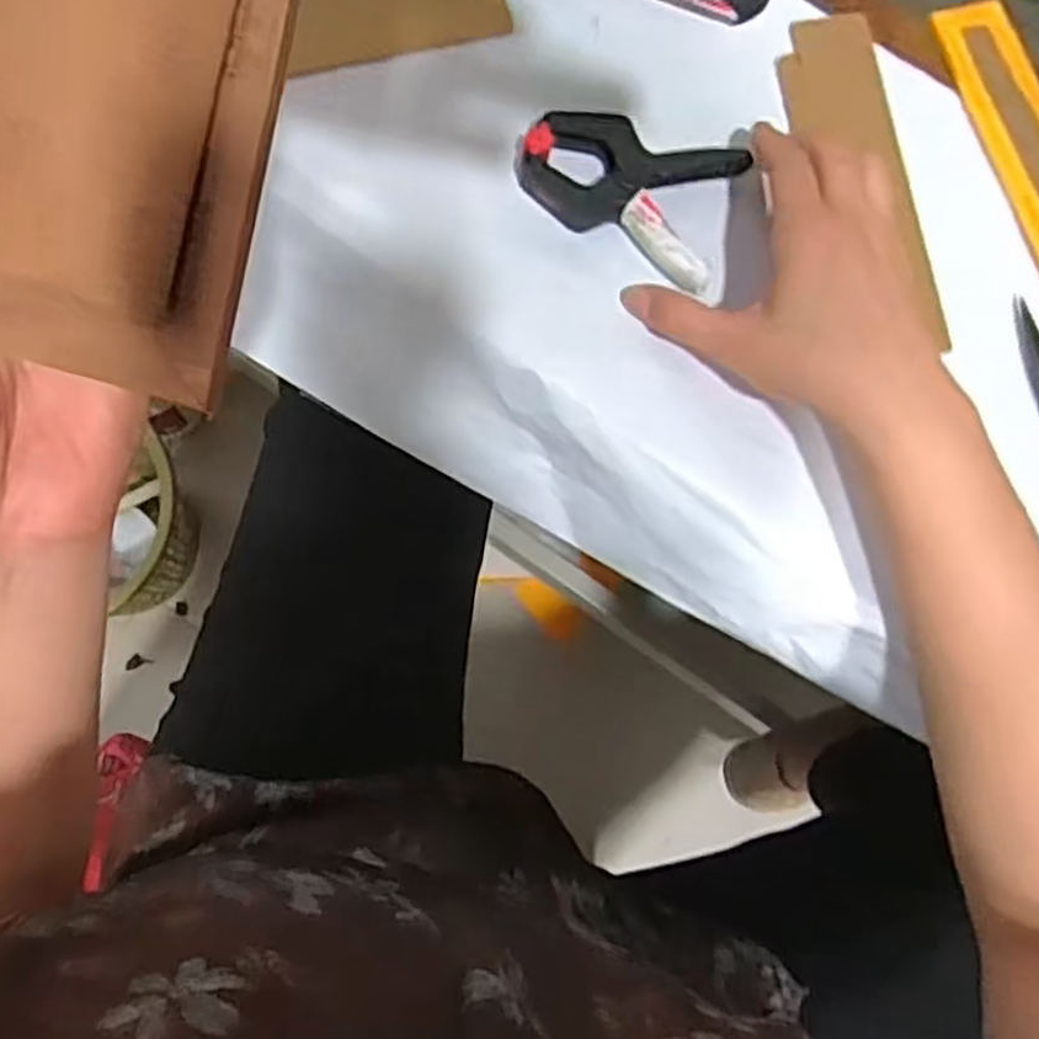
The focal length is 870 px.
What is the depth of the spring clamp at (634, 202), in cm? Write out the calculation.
Edges: (551, 111), (737, 178)
Real span ≈ 9.8 cm
Span in pixels = √((737 - 551)² + (178 - 111)²) = 198 px
Depth = focal length × real span / span in pixels = 870 × 9.8 / 198 = 43.1 cm
